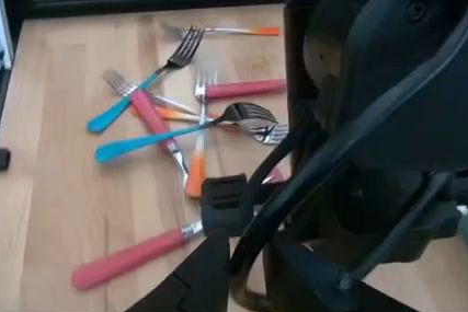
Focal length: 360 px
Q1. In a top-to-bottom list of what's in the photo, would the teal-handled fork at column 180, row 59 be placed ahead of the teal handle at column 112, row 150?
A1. yes

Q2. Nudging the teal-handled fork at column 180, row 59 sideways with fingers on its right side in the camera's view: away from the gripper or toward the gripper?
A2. away from the gripper

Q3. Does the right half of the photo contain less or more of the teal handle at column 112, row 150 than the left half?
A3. less

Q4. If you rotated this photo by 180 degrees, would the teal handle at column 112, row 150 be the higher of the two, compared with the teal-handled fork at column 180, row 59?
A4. yes

